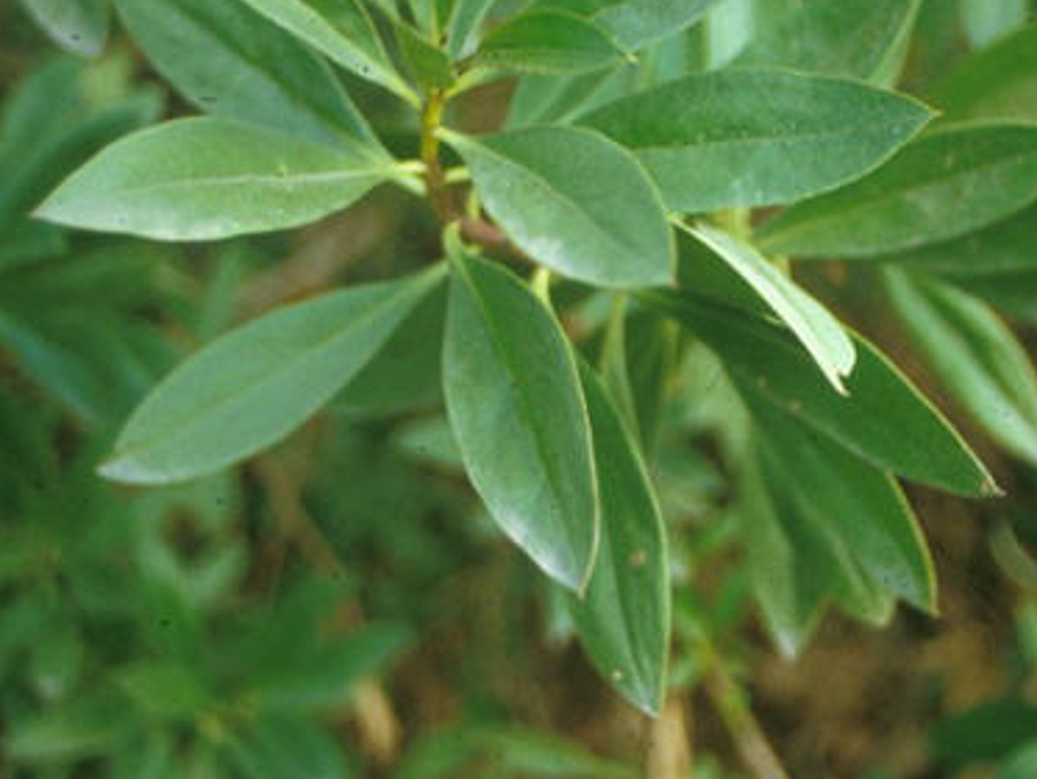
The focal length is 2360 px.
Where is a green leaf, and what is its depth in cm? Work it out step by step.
Pixel: (212, 182)
Opposite edges: (45, 198), (396, 171)
Apparent size = sqrt((396 - 45)^2 + (198 - 171)^2) = 352 px
Physical size ≈ 5.9 cm
Distance = focal length * physical size / apparent size = 2360 * 5.9 / 352 = 39.6 cm
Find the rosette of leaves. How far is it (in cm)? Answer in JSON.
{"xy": [557, 196], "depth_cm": 38.8}
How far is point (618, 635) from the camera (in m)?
0.423
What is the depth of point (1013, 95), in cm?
50.3
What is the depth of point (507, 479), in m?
0.395
